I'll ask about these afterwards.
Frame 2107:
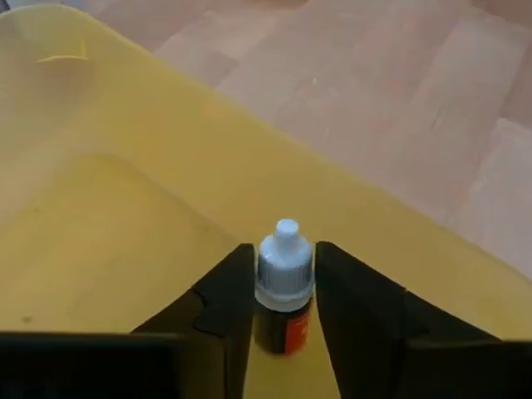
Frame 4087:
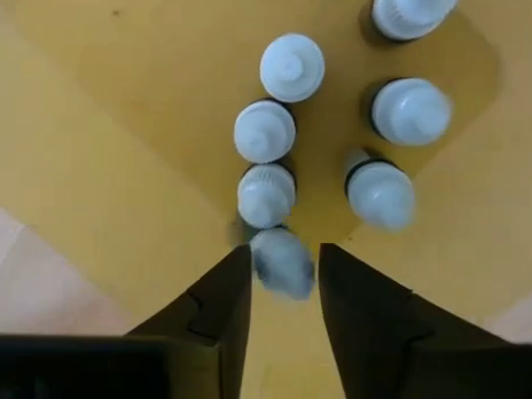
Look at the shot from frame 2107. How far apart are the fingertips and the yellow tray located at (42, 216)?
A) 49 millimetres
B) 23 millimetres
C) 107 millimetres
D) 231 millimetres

C

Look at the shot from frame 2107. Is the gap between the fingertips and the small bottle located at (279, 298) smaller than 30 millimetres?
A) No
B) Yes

B

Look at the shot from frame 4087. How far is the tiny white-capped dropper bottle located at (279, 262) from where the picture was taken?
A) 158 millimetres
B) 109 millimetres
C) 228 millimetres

B

